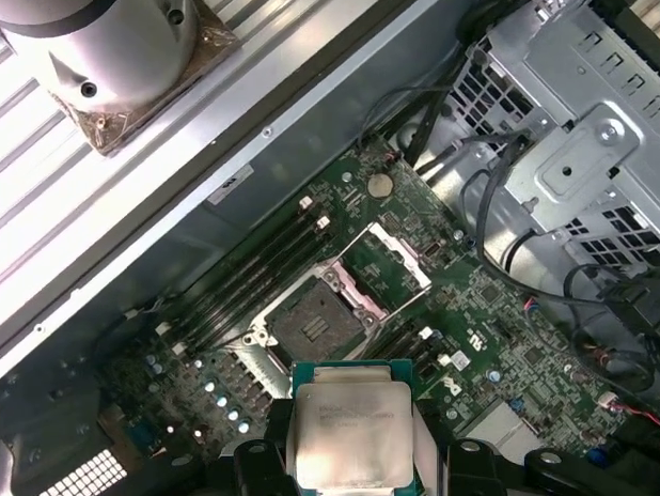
Quick one: depth of the spot at [609, 124]?
A. 1791 millimetres B. 262 millimetres C. 944 millimetres D. 498 millimetres
B
What's the distance from my viewpoint to the spot at [488, 192]?
A. 473 millimetres B. 279 millimetres
B
Depth to the spot at [135, 305], please.
A. 294 millimetres B. 504 millimetres
A
Report the depth value at the spot at [394, 117].
A. 522 millimetres B. 364 millimetres
B
Let me know whether the spot at [242, 338] is farther from the camera than 800 millimetres.
A. Yes B. No
B
Distance to the spot at [498, 221] exceeds distance to the spot at [528, 473] by how much?
A. 249 millimetres B. 132 millimetres
A
Now find how far the spot at [488, 192] is from the spot at [135, 305].
A. 439 millimetres B. 253 millimetres
B
Estimate the real-world distance between the spot at [528, 473] and the spot at [498, 221].
A. 277 millimetres B. 157 millimetres
A
